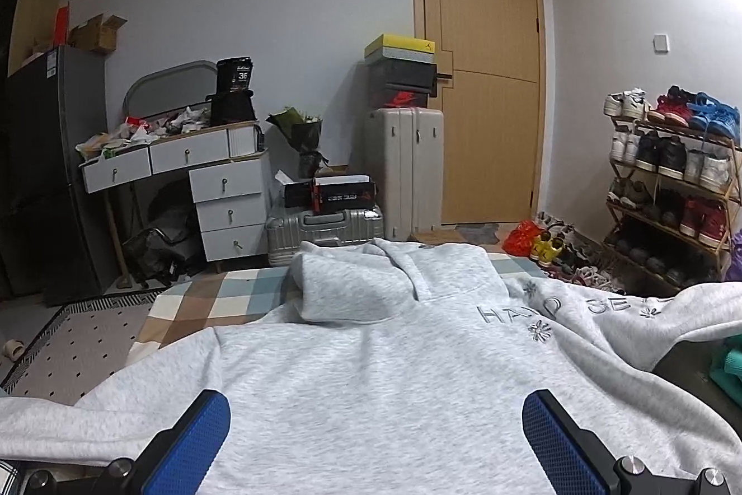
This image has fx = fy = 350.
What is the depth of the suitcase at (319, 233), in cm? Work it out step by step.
Physical size ≈ 45.1 cm
Endpoints: (267, 238), (383, 228)
Apparent size = sqrt((383 - 267)^2 + (238 - 228)^2) = 116 px
Depth = focal length * physical size / apparent size = 350 * 45.1 / 116 = 136.1 cm
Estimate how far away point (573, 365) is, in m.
0.37
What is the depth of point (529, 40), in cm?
160.4
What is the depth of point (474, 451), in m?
0.28
